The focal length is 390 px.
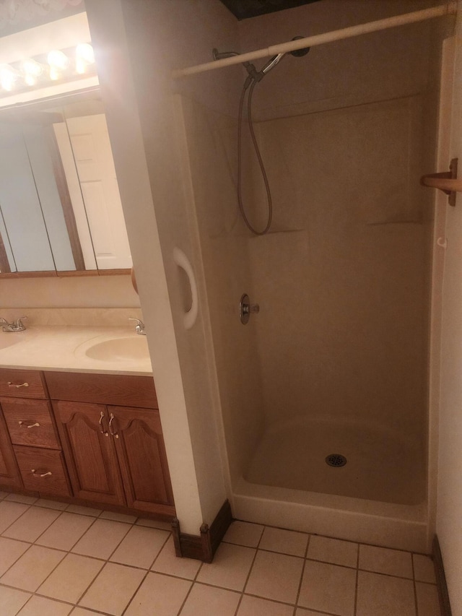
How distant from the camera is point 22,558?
1.69m

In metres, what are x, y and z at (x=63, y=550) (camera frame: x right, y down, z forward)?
(-0.73, 1.06, 1.71)

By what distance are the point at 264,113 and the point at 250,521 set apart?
1.88 meters

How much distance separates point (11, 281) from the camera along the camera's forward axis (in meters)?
2.28

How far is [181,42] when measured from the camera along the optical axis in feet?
4.36

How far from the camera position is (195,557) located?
158 centimetres

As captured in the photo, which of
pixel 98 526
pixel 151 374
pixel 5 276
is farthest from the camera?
pixel 5 276

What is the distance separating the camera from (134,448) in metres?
1.63

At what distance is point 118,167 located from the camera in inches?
46.1

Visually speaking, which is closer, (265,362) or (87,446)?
(87,446)

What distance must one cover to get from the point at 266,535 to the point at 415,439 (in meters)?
0.92

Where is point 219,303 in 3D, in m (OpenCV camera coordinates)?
(-0.05, -0.02, 1.61)

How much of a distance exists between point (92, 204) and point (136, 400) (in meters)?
0.99

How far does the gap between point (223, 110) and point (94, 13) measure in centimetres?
66

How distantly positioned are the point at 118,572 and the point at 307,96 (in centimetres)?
221

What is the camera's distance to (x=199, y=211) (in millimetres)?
1417

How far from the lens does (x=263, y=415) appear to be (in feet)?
7.27

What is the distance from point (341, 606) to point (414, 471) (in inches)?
28.2

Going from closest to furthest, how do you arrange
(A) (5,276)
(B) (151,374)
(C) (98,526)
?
(B) (151,374) < (C) (98,526) < (A) (5,276)

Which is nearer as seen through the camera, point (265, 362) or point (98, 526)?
point (98, 526)

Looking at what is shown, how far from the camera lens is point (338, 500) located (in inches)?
63.1

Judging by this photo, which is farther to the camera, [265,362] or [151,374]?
[265,362]

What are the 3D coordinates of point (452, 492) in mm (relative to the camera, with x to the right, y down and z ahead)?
(651, 544, 1152)
